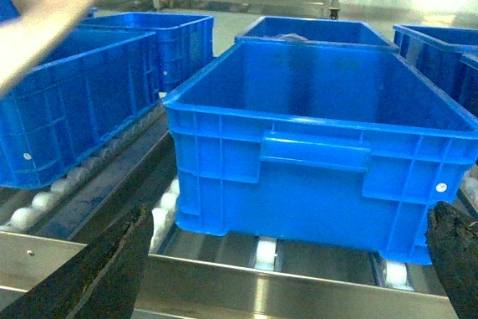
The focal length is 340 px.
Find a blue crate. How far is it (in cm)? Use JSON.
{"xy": [326, 144], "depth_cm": 31.4}
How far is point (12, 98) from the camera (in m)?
0.41
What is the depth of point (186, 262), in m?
0.34
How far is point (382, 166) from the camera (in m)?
0.33
